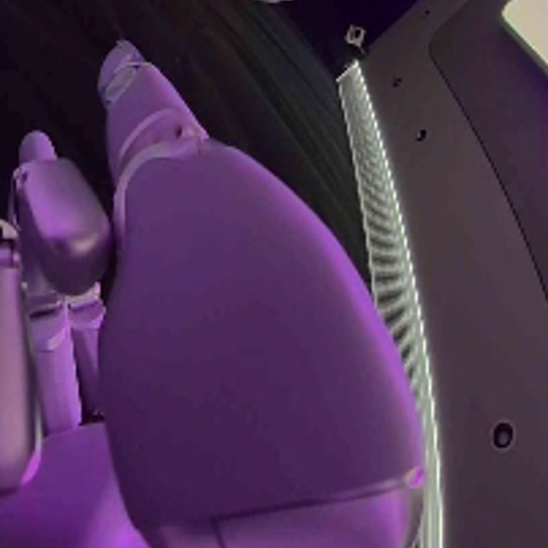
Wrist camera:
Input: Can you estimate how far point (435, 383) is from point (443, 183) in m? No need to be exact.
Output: 0.9 m
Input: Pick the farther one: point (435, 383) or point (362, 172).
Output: Point (362, 172)
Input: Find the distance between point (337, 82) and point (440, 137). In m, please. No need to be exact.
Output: 1.2 m
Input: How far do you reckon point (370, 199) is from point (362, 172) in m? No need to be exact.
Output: 0.2 m
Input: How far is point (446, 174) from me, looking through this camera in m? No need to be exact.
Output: 1.9 m
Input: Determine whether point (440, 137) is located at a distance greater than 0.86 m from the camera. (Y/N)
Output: Y
